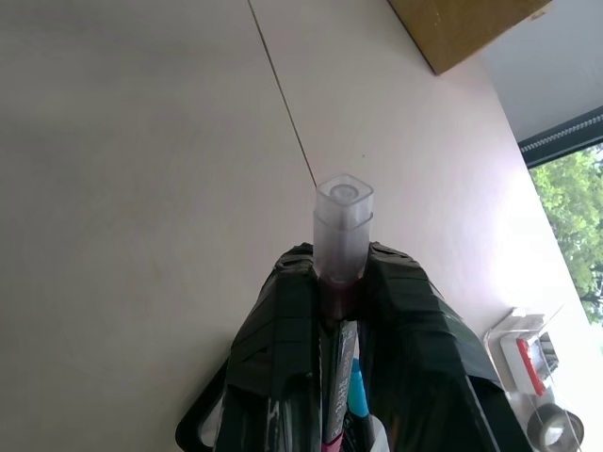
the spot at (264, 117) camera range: 0.300m
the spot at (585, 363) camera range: 0.453m
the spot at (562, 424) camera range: 0.343m
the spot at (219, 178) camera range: 0.264m
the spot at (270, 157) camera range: 0.293m
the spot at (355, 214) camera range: 0.072m
